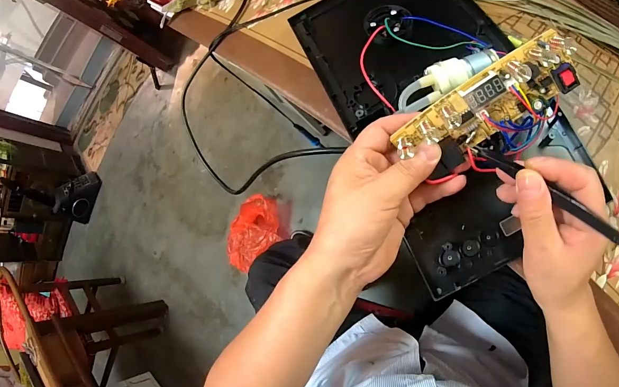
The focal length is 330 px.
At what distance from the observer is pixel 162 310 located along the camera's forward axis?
4.361 feet

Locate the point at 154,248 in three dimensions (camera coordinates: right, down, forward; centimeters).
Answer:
(-75.5, 23.1, 142.3)

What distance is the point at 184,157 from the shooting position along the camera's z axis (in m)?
1.44

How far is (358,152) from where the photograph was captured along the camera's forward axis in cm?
23.7

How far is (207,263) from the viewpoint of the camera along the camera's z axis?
4.189 feet

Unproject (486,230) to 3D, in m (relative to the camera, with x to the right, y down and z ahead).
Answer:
(0.153, 0.029, 0.251)

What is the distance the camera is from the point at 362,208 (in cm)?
21.1

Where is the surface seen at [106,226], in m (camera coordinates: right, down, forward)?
(-1.173, 0.131, 1.588)

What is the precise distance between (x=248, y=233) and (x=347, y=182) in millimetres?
969

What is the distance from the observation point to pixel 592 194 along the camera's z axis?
14.5cm

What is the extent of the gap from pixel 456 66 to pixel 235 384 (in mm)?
343

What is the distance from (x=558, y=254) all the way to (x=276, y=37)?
411 millimetres

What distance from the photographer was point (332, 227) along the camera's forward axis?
0.22 metres

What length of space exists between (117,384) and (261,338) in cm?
153.9

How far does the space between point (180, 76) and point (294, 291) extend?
1.64m

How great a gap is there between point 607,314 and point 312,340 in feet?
0.97

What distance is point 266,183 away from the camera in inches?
46.81

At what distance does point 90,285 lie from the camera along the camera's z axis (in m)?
1.32
